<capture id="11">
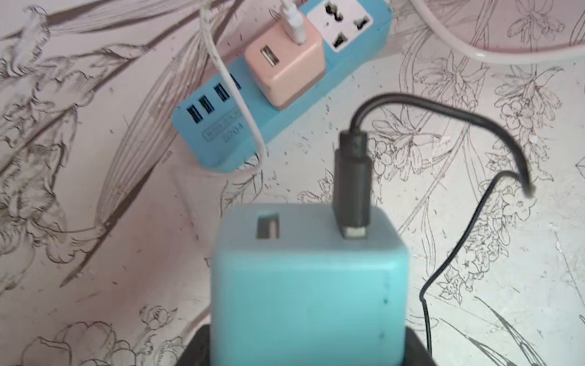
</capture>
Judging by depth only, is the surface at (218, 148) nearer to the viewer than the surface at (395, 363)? No
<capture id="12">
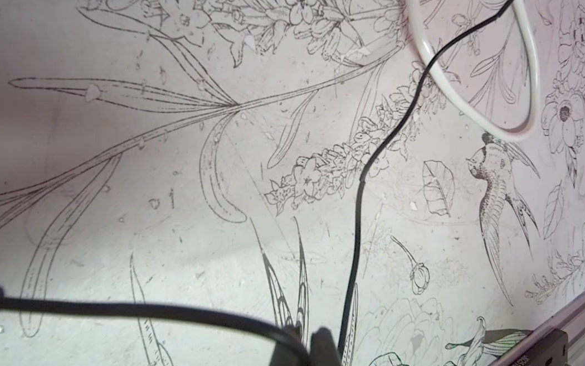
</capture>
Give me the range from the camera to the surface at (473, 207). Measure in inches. Approx. 11.5in
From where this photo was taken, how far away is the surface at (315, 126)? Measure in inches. Approx. 7.8in
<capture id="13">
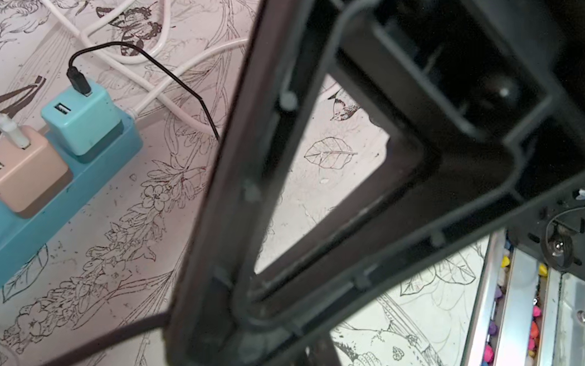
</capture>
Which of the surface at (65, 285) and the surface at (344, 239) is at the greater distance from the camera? The surface at (65, 285)
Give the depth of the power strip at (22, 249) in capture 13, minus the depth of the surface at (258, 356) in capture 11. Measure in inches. 8.0in
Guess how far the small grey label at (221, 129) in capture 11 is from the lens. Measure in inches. Approx. 9.5in
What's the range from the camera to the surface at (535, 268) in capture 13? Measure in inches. Approx. 12.6in
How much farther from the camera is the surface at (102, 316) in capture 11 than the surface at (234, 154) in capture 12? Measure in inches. 3.7in
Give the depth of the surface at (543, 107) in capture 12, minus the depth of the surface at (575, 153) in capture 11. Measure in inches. 3.7in
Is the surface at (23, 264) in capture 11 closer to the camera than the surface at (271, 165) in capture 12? No
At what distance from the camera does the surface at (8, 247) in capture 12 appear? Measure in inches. Approx. 5.3in
